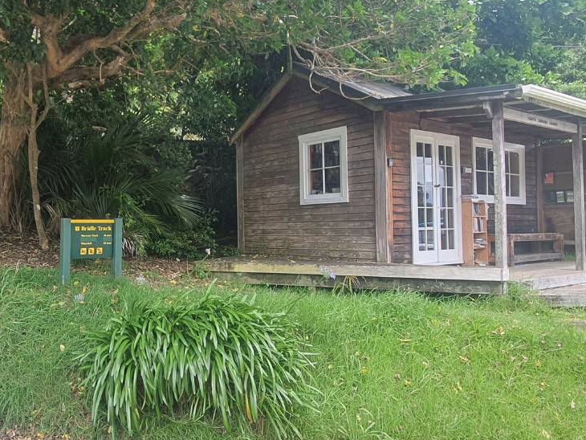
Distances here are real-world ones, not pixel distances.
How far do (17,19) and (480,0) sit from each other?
7.87 meters

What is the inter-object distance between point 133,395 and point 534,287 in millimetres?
4900

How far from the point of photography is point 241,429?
12.7 ft

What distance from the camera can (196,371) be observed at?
3.89m

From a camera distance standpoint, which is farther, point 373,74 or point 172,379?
point 373,74

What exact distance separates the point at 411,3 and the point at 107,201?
5.25m

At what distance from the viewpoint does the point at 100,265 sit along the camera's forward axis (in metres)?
7.19

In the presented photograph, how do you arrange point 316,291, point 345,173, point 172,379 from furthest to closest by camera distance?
1. point 345,173
2. point 316,291
3. point 172,379

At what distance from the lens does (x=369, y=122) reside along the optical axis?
8.18 metres

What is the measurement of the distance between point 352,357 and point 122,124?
6.58 metres

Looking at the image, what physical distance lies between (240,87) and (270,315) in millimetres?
7995

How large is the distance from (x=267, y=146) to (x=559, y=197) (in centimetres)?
595

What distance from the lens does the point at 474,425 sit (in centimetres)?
387

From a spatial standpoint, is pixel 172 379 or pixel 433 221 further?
pixel 433 221

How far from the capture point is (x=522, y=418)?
3937 millimetres

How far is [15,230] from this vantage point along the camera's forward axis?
838 centimetres

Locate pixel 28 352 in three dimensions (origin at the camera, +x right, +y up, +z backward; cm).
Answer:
(-228, -114, -468)

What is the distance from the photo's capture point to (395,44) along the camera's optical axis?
8376mm

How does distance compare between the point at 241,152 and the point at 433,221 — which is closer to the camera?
the point at 433,221

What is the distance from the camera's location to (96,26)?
805cm

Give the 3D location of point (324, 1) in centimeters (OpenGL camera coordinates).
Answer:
(40, 282, -717)

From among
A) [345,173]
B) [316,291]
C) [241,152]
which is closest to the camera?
[316,291]

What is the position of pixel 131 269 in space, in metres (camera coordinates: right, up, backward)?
(-2.29, -0.70, -7.76)
